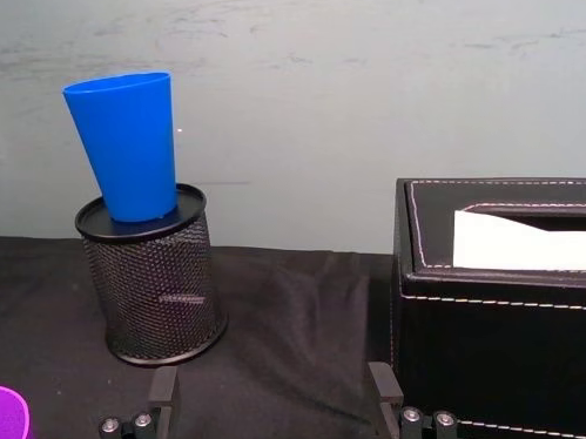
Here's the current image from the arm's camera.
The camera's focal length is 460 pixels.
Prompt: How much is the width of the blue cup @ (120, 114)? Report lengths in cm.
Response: 5.1 cm, roughly.

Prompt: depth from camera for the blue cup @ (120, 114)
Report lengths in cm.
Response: The camera is 24.7 cm from the blue cup @ (120, 114).

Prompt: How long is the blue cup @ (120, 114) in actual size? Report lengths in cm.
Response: About 9.3 cm.

